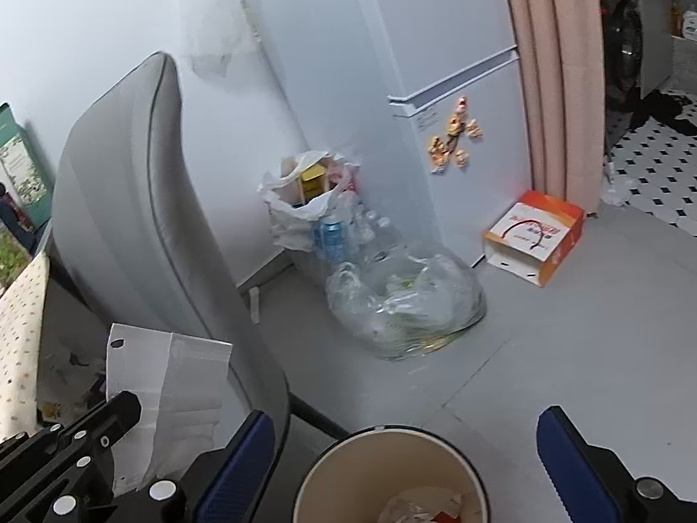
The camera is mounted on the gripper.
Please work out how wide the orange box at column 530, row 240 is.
Probably around 22.3 cm.

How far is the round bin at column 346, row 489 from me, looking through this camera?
The camera is 50.9 cm from the round bin at column 346, row 489.

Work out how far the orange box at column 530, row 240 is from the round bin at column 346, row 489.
Approximately 81.6 cm.

